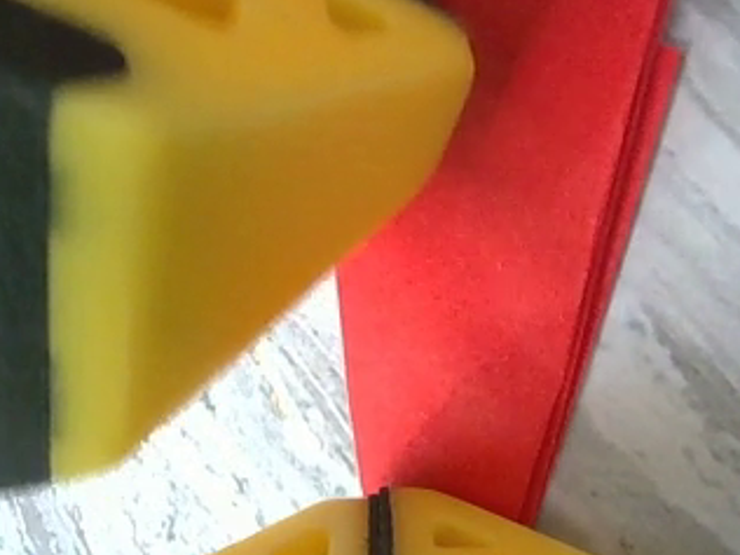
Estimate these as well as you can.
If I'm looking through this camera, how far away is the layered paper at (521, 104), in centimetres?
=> 8.1 cm.
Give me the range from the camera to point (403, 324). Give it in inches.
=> 3.6 in.
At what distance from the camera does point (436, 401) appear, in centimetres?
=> 9.2 cm.
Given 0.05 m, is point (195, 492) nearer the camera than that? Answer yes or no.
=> No.
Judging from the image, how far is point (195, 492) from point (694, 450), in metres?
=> 0.065 m.
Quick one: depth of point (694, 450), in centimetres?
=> 7.9 cm.
